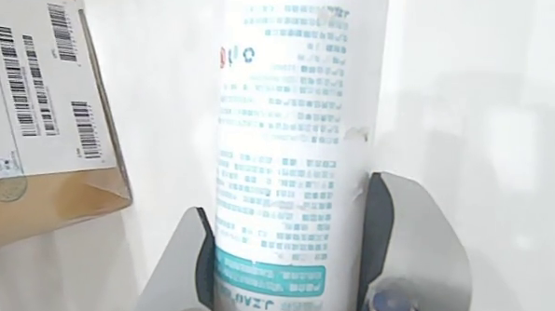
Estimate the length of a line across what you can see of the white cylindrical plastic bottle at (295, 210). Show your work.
Physical size ≈ 3.2 cm
Edge pixels: (216, 208), (362, 213)
Size in pixels = √((362 − 216)² + (213 − 208)²) = 146 px
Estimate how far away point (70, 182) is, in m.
0.237
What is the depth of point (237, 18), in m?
0.088
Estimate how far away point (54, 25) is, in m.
0.241
